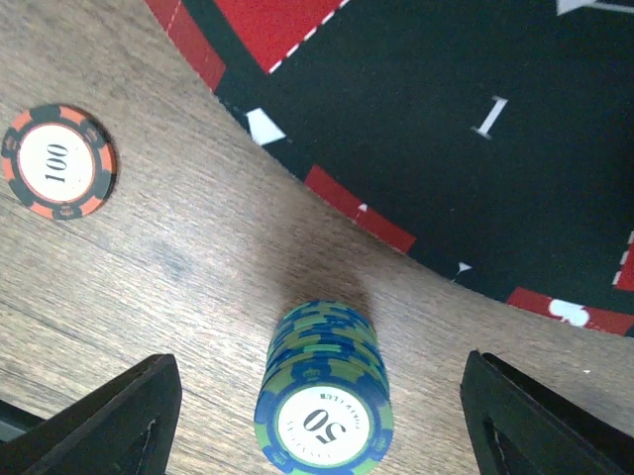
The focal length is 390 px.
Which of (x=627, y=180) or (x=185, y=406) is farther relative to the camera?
(x=185, y=406)

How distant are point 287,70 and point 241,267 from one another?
7.1 cm

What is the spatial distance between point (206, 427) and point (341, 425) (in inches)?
2.99

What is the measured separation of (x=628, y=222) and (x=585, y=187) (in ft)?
0.065

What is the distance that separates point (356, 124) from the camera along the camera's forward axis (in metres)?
0.130

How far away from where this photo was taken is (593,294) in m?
0.138

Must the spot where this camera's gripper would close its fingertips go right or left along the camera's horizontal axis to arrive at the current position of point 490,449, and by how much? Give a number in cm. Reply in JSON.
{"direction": "right", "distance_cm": 3.6}

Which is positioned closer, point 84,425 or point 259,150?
point 84,425

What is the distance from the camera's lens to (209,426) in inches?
6.17

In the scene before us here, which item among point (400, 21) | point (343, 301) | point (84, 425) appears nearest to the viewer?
point (84, 425)

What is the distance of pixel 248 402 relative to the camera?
15.4 cm

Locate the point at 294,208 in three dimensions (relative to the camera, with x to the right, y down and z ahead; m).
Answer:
(-0.007, -0.010, 0.138)

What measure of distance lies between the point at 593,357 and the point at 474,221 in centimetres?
7.3

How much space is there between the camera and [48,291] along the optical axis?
148mm

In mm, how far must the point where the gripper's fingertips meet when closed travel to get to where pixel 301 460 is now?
34

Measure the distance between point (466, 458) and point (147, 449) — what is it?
5.14 inches

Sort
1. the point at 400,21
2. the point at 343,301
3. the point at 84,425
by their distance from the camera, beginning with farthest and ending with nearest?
the point at 343,301
the point at 400,21
the point at 84,425

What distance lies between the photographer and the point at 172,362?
3.65 inches

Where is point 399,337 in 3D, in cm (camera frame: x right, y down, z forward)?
(3.2, 3.8, 14.7)

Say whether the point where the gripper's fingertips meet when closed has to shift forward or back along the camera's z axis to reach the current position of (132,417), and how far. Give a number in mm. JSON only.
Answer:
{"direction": "back", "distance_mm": 22}

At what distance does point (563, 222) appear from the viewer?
13.3cm

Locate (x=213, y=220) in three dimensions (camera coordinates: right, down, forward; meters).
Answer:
(-0.037, -0.006, 0.140)

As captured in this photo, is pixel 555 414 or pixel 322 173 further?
pixel 322 173

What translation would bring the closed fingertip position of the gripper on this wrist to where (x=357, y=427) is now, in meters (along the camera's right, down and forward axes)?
(0.010, 0.019, 0.012)

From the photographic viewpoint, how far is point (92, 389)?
15.5 cm

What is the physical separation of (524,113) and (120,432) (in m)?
0.142

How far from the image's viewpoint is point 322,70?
0.127 meters
